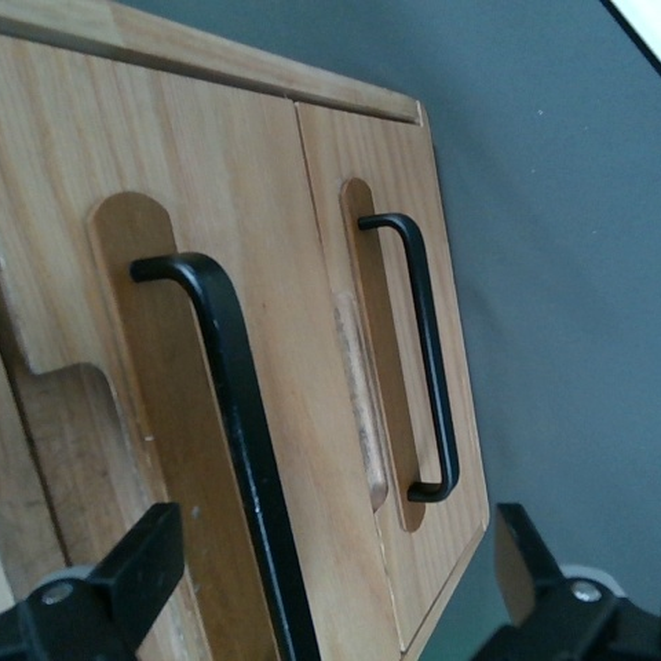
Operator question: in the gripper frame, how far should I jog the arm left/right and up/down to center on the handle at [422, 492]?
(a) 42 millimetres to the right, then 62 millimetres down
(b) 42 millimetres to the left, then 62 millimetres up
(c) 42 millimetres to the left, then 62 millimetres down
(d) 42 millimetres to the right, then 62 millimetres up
a
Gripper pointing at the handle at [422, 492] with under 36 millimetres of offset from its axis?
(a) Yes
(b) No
b
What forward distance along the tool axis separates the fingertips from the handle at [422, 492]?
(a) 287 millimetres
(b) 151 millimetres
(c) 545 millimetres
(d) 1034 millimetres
b
